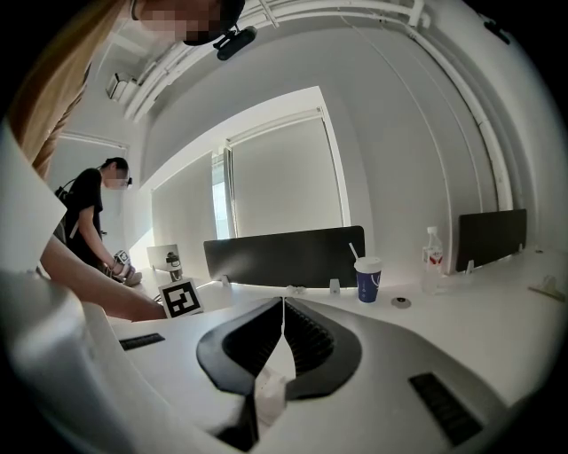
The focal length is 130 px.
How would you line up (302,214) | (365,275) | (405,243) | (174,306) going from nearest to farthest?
(174,306), (365,275), (405,243), (302,214)

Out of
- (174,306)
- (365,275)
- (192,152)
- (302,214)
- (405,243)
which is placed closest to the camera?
(174,306)

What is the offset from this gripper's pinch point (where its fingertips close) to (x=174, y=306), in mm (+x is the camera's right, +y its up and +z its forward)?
(-168, -70, 56)

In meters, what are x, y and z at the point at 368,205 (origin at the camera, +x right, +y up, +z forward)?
(0.344, 0.100, 0.484)

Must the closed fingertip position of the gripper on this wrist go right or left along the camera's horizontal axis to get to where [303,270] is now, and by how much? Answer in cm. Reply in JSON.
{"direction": "right", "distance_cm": 8.5}

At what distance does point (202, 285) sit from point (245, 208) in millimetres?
551

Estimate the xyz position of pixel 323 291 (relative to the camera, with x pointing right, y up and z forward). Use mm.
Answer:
(162, -249, 504)

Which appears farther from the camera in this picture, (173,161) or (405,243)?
(173,161)

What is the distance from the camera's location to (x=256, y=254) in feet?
1.921

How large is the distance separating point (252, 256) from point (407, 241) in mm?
698

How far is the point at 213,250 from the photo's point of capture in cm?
68.1

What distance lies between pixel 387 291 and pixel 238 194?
38.60 inches

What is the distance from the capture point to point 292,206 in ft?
2.565

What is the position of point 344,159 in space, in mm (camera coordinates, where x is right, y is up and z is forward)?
(259, 299, 499)

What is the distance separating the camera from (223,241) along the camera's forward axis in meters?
0.649

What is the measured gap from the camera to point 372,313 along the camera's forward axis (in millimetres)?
318

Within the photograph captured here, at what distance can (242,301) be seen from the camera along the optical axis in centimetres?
50.0

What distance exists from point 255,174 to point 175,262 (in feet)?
2.444

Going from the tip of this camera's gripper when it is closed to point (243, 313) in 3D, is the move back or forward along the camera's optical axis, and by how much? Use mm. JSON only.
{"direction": "back", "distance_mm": 30}

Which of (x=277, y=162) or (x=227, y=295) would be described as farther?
(x=277, y=162)

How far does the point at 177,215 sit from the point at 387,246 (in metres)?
1.586

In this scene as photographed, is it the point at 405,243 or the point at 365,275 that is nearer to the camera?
the point at 365,275

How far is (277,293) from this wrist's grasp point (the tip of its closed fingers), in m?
0.484

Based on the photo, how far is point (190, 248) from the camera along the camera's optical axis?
1.030 m

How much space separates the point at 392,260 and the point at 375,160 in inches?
17.18

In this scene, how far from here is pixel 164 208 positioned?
116.7cm

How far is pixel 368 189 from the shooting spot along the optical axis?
0.486 metres
